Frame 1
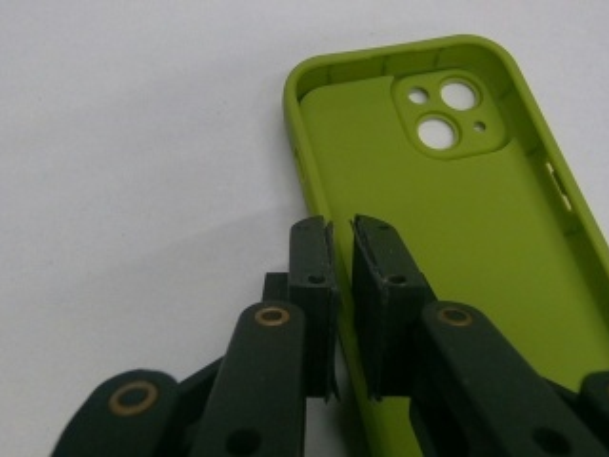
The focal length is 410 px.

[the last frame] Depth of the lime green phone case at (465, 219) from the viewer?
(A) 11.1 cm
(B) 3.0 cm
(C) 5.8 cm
A
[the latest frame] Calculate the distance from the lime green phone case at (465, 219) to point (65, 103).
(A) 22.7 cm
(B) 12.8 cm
B
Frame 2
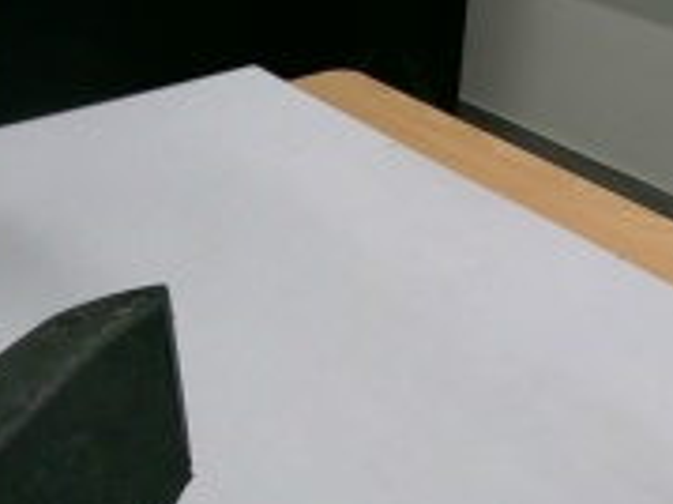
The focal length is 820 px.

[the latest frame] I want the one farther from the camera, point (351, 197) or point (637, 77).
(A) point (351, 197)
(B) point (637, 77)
B
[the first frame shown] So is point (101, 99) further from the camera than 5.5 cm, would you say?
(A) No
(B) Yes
B
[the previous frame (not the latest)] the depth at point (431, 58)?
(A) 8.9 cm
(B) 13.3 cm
B
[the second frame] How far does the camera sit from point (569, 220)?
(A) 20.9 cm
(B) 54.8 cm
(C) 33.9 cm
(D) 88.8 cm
B
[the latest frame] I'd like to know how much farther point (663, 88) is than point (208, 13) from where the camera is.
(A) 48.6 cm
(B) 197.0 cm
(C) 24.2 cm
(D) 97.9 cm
C
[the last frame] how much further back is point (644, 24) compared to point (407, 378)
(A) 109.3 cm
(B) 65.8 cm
A
